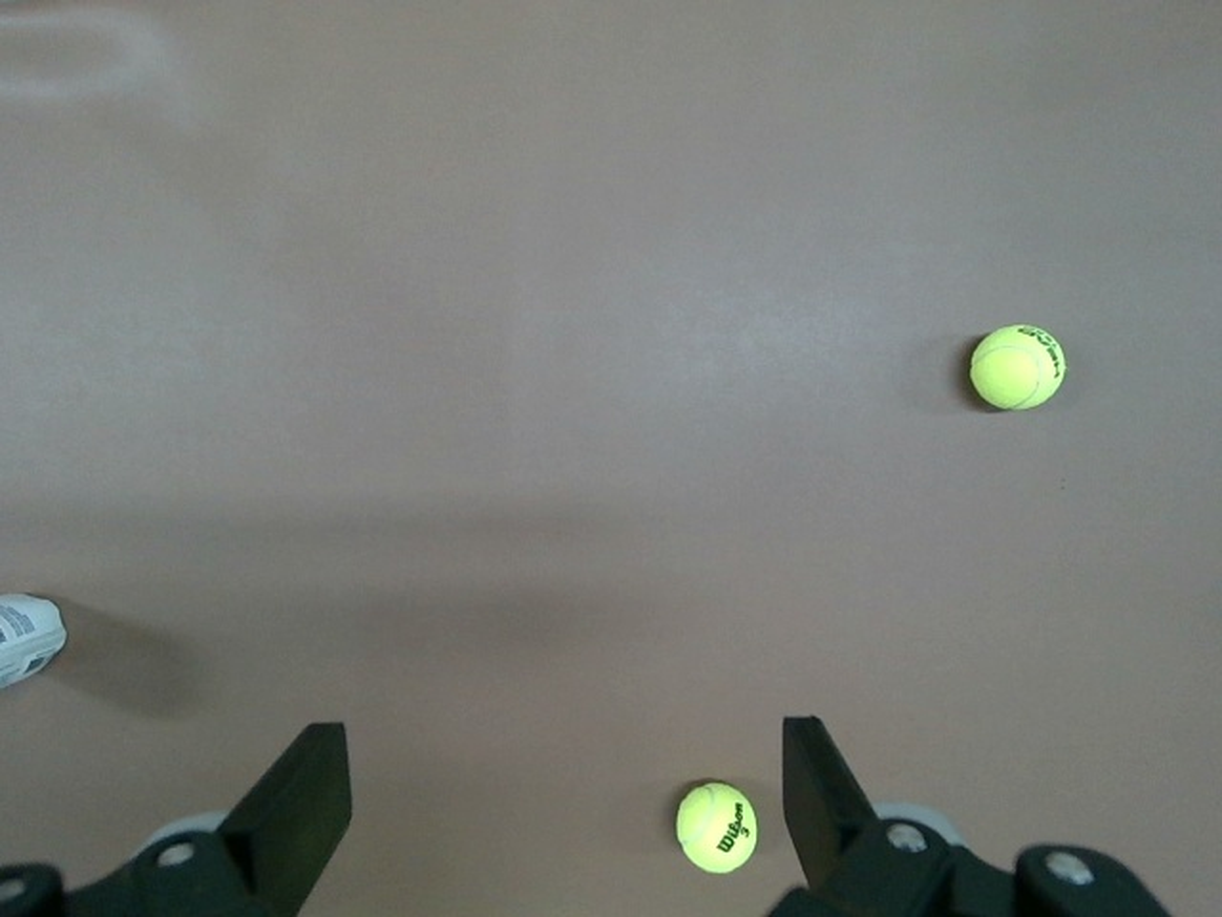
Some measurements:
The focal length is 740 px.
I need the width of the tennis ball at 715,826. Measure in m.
0.06 metres
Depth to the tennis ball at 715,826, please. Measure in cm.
60 centimetres
